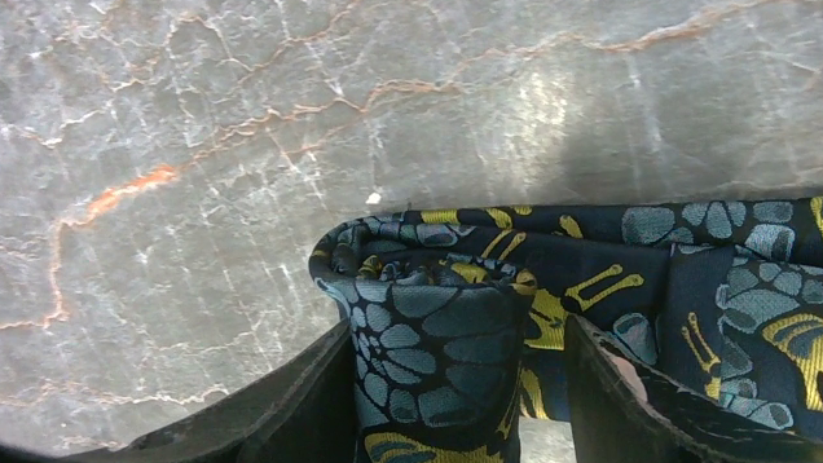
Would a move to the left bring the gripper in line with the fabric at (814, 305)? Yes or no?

No

